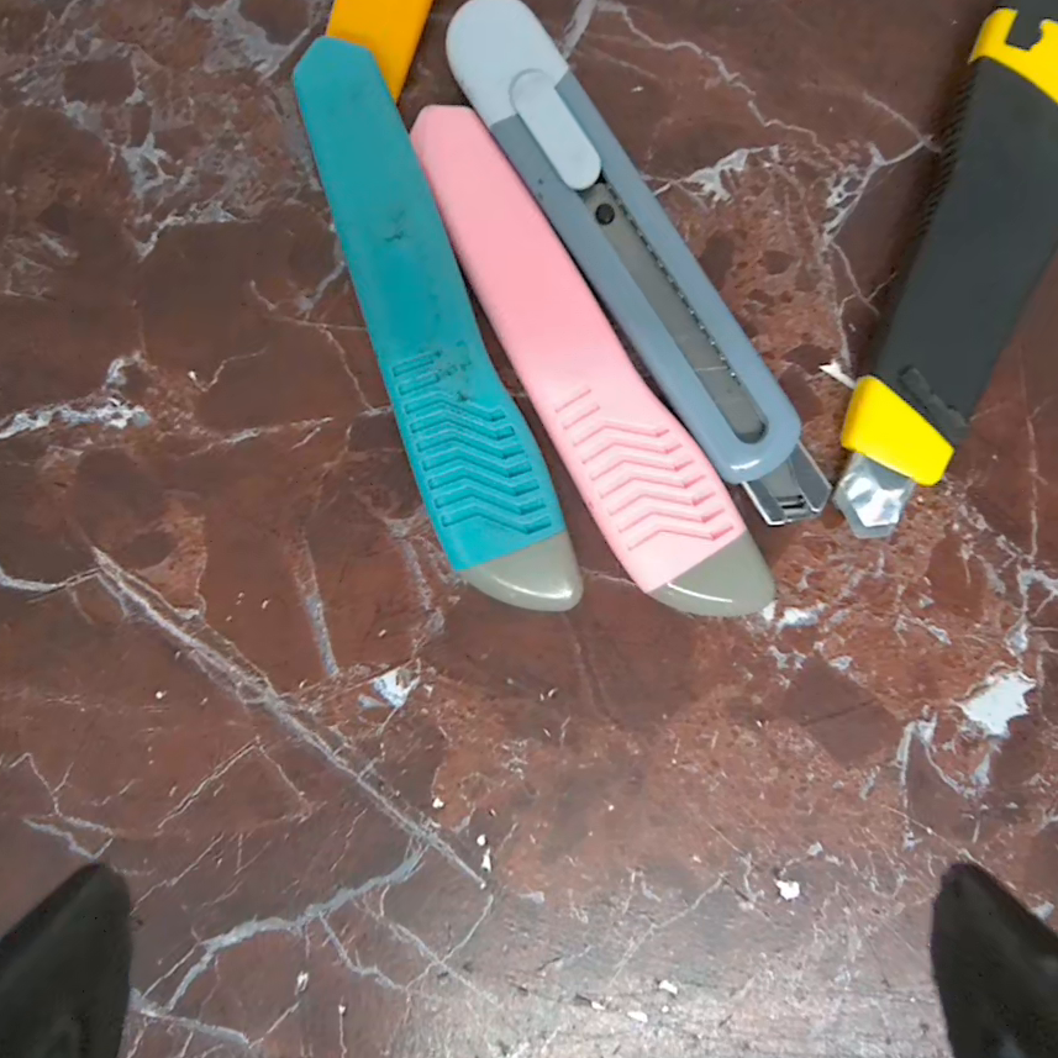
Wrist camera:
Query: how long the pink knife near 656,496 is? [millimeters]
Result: I'd guess 156 millimeters.
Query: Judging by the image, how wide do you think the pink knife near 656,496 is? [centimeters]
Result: Just about 2.8 centimeters.
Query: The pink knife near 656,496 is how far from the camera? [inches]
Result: Roughly 8.8 inches.
